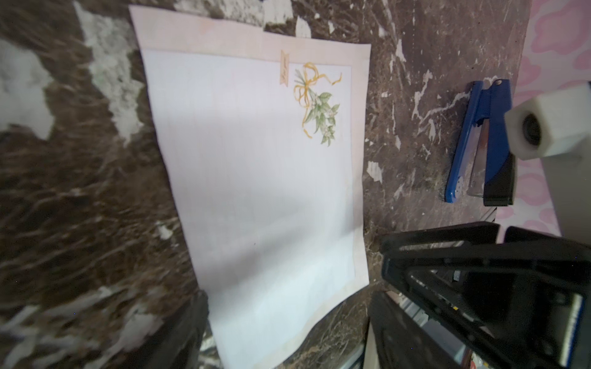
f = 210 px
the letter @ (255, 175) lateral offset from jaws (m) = 0.015 left
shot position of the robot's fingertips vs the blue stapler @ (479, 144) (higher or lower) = lower
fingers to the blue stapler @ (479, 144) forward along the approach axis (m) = 0.192
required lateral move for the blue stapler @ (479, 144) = right
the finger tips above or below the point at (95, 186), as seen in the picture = below
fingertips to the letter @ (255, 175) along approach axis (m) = 0.033
